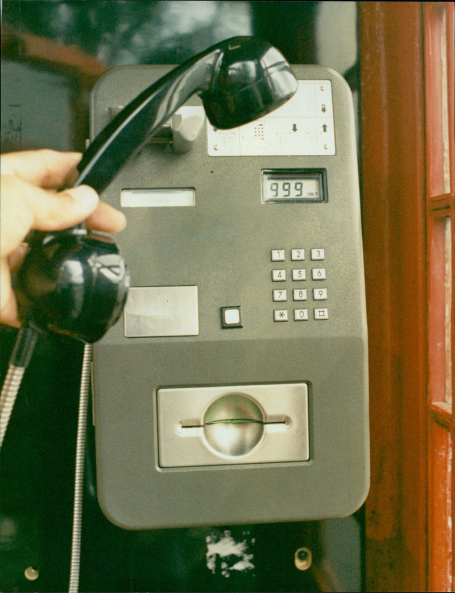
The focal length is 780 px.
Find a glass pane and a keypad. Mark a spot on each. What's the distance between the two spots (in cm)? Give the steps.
Glass pane: at (441, 311), depth ~ 83.0 cm
Keypad: at (299, 284), depth ~ 74.5 cm
Offset across the image ~ 16.1 cm
Depth offset = 83.0 - 74.5 = 8.5 cm
Distance = sqrt(offset across the image**2 + depth offset**2) = sqrt(16.1**2 + 8.5**2) = 18.2 cm
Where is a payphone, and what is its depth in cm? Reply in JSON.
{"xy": [236, 314], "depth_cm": 73.7}
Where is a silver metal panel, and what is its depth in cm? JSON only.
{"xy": [191, 420], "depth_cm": 74.7}
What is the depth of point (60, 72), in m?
0.903
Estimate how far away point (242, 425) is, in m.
0.772
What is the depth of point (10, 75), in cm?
90.0
